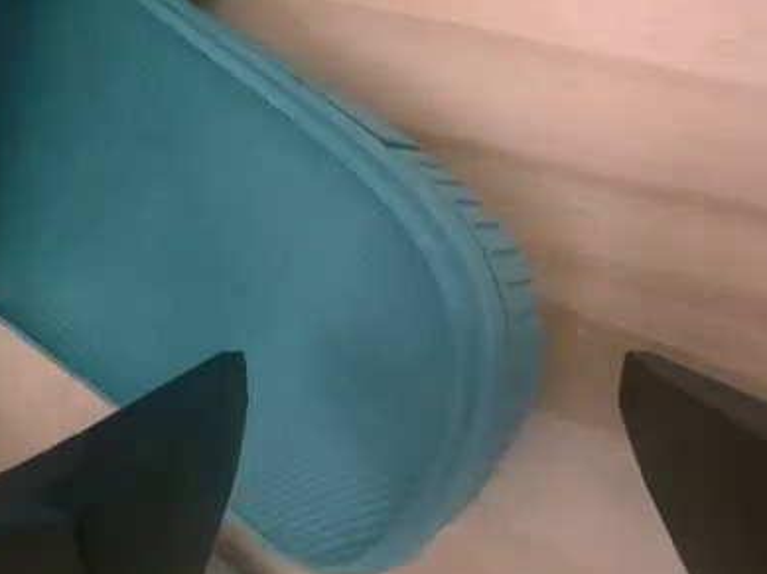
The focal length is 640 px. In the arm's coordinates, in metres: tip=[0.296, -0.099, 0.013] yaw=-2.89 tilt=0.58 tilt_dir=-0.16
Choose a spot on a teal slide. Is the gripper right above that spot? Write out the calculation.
Teal slide: at (101, 182)
Going straight down, the gripper lands at: (446, 370)
Gap right in the image ≈ -0.087 m
Gap up in the image ≈ 0.031 m
Image right, in the arm's axes = (cos(yaw), sin(yaw)) = (cos(-2.89), sin(-2.89)) = (-0.969, -0.249)
Image up, in the arm's axes = (-sin(yaw), cos(yaw)) = (0.249, -0.969)
Move = gap right × image right + gap up × image up = -0.087 × (-0.969, -0.249) + 0.031 × (0.249, -0.969) = (0.092, -0.008) m
New position = tip + move = (0.296, -0.099) + (0.092, -0.008) = (0.388, -0.107) m
Length of the move = √(0.092² + (-0.008)²) = 0.092 m
Lined up (within 0.02 m)? 0.092 ≥ 0.02, so no
